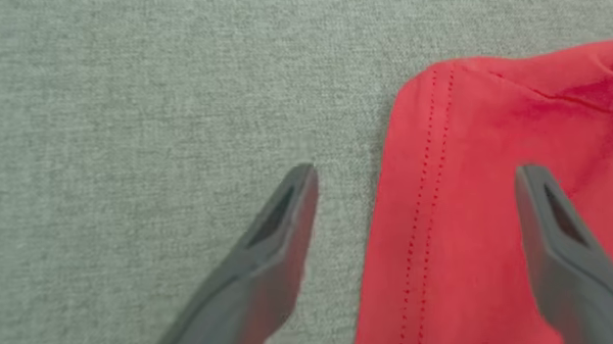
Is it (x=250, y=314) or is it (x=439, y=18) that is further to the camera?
(x=439, y=18)

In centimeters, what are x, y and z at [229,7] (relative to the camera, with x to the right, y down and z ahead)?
(-2.5, -5.3, 16.2)

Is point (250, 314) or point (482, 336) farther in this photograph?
point (482, 336)

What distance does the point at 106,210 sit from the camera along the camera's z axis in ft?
0.45

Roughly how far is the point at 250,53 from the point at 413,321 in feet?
0.30

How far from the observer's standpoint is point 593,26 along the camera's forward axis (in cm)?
16.9

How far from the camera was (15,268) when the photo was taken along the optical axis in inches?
5.21

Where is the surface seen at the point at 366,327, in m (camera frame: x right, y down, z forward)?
(0.015, 0.039, 0.129)

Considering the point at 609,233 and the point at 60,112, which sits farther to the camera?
the point at 60,112

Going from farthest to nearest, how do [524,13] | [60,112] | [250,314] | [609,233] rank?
[524,13], [60,112], [609,233], [250,314]

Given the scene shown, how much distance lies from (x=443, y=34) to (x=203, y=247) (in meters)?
0.10

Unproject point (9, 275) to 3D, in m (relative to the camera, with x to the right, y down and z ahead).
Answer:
(-0.068, 0.024, 0.132)

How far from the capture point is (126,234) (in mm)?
135

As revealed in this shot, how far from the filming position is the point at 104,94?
0.488ft

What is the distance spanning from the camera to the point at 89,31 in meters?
0.16

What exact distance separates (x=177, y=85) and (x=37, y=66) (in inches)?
1.49

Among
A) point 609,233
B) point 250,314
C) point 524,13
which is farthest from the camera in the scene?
point 524,13

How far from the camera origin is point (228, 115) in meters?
0.15

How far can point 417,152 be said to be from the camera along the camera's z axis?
14.1 cm

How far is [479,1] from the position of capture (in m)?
0.17

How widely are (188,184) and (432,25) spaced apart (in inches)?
3.70

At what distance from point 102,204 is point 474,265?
98 millimetres

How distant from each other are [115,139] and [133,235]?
27mm
